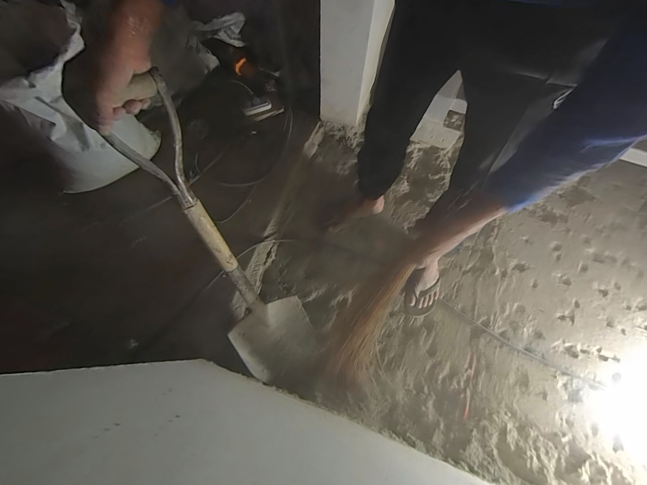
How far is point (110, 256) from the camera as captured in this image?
1002mm

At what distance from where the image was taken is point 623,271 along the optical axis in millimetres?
1071

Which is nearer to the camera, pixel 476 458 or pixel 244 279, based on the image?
pixel 244 279

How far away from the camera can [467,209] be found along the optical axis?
494mm

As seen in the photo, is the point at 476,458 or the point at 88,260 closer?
the point at 476,458

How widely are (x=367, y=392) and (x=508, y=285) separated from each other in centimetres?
62.7

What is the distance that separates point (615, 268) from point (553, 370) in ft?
1.597

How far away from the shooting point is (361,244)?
108.0cm

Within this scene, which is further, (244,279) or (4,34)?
(4,34)

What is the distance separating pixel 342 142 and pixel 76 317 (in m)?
1.159

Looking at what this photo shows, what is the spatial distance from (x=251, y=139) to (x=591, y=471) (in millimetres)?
1573

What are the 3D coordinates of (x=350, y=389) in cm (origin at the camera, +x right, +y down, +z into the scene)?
(8.3, 45.5, 88.4)

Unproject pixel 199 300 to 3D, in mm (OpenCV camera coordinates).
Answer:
(-395, 185, 913)

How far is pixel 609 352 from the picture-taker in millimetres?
946

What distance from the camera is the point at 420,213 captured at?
1124 millimetres

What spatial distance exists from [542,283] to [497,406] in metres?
0.468

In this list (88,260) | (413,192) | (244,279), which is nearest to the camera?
(244,279)

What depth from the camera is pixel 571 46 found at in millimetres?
411

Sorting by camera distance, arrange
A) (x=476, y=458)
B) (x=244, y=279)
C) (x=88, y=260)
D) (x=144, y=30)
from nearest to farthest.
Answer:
(x=144, y=30) < (x=244, y=279) < (x=476, y=458) < (x=88, y=260)

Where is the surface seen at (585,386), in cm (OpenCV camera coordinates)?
(83.3, 45.9, 91.3)

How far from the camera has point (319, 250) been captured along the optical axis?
1067 mm

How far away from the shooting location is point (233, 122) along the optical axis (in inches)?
55.55

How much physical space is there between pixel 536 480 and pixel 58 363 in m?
1.469
